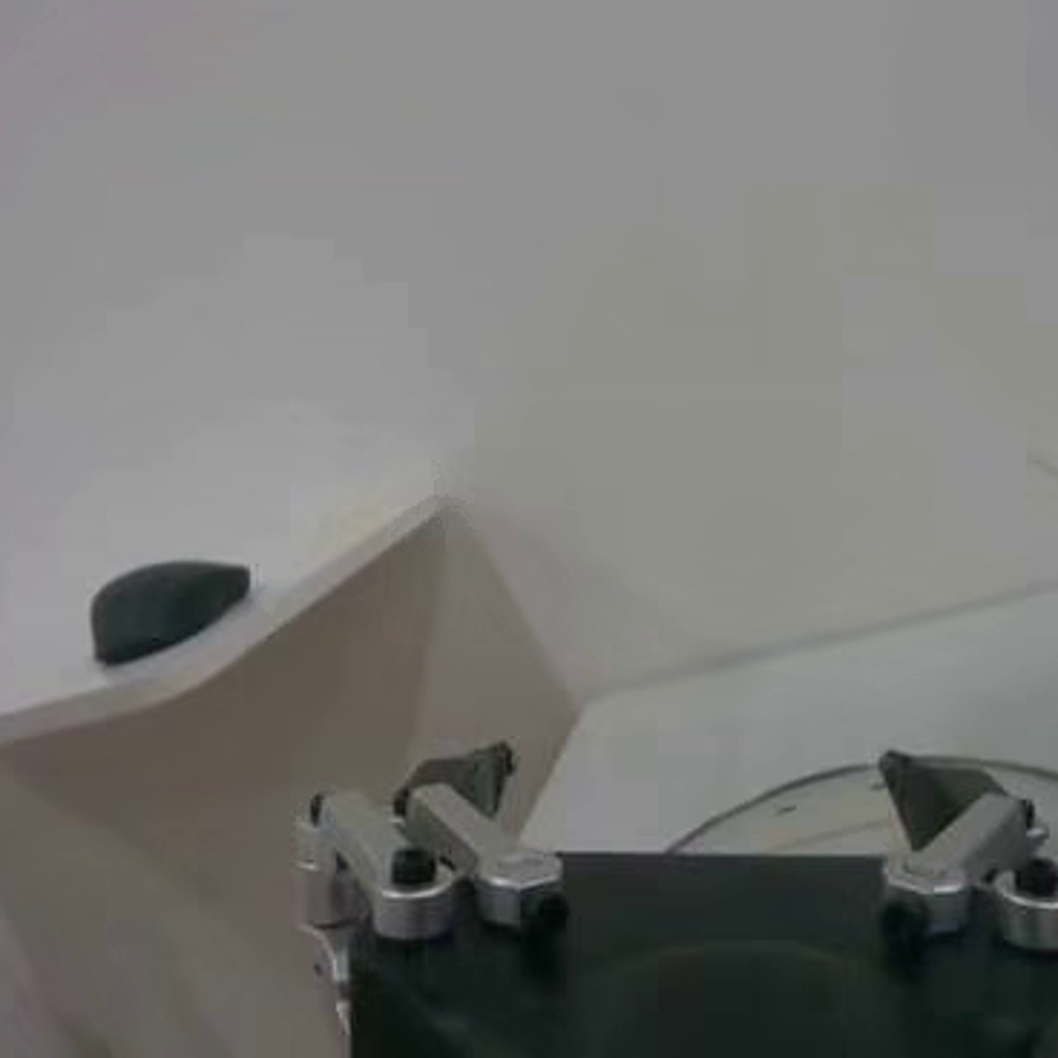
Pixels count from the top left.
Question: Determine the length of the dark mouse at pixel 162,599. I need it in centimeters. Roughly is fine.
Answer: 9 centimeters

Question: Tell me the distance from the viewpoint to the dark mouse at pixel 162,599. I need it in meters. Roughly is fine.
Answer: 0.53 meters

